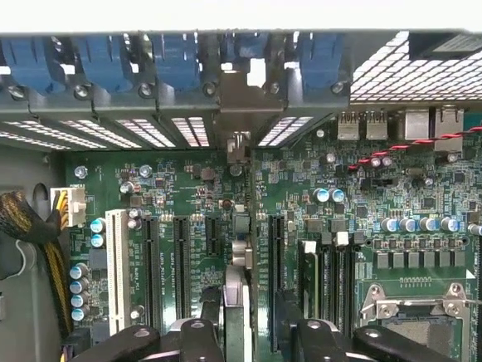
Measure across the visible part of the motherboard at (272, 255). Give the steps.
Physical size ~ 27.3 cm
Edges: (71, 273), (481, 237)
Size in the image = sqrt((481 - 71)**2 + (273 - 237)**2) = 412 px
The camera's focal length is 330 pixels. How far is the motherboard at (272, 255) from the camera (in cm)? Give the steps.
Distance from the camera = focal length * physical size / size in the image = 330 * 27.3 / 412 = 21.9 cm
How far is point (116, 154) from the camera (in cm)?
21.0
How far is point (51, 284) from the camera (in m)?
0.202
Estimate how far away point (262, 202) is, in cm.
21.4
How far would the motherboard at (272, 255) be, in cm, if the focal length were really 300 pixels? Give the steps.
Distance from the camera = focal length * physical size / size in the image = 300 * 27.3 / 412 = 19.9 cm
